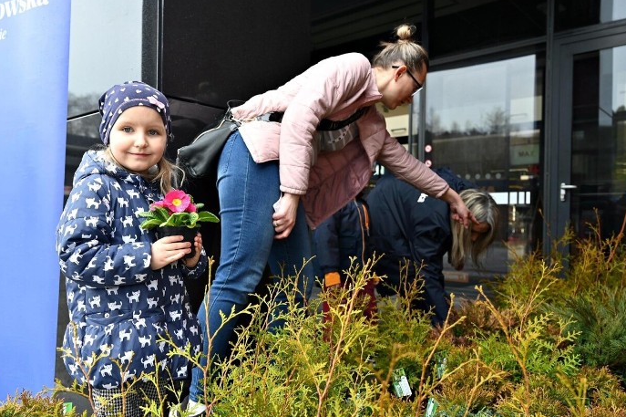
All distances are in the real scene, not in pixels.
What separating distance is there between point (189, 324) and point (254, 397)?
0.81m

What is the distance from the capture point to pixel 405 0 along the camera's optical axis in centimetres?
706

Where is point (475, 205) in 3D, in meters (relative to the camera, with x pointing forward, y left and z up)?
(3.46, -0.95, 0.02)

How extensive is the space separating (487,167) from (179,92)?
452 centimetres

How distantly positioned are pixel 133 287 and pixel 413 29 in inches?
64.4

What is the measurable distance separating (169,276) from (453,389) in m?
0.99

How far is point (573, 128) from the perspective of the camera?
5.81m

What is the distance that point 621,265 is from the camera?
10.5 feet

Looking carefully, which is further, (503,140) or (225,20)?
(503,140)

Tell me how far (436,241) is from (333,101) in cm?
158

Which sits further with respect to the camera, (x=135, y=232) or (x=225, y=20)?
(x=225, y=20)

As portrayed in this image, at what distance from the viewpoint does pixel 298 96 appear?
7.14 feet

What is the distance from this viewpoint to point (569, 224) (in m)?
5.16

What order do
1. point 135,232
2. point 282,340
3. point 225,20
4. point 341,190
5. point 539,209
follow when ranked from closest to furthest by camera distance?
point 282,340 → point 135,232 → point 341,190 → point 225,20 → point 539,209

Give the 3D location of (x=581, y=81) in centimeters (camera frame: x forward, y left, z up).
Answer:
(577, -261, 123)

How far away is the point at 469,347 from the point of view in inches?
87.6

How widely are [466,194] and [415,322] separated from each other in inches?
59.9

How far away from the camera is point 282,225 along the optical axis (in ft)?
7.27

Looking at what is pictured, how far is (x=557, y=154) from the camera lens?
19.2ft

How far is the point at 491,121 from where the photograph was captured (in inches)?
258

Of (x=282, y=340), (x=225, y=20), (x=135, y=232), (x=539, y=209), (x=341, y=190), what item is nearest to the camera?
(x=282, y=340)

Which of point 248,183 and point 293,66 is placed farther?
point 293,66

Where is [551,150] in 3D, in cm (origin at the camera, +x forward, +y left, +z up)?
(588, -237, 58)
